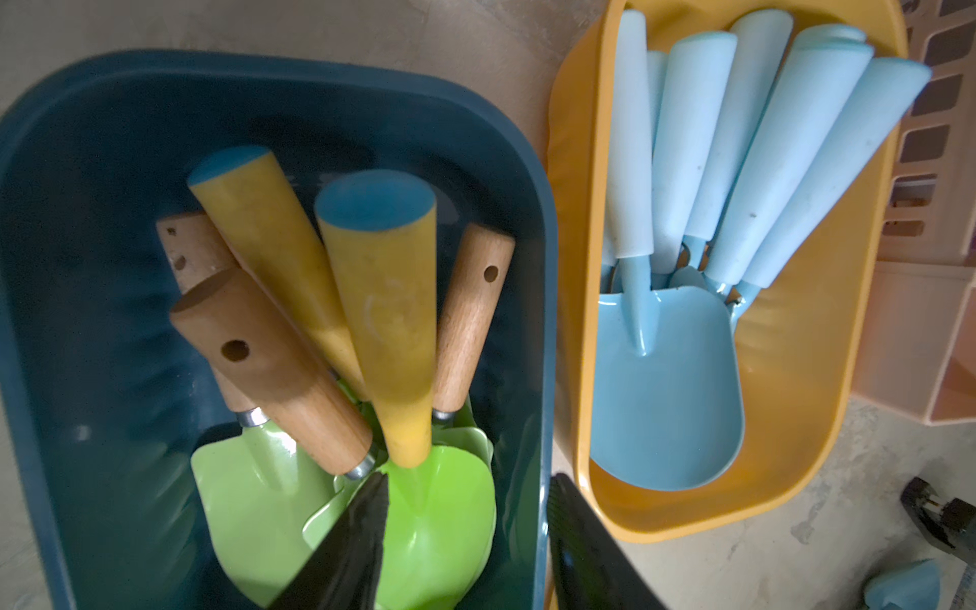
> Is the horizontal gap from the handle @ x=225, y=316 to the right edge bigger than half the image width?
yes
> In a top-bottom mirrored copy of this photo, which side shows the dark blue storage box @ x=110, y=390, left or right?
left
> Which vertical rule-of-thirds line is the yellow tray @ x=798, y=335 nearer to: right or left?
right
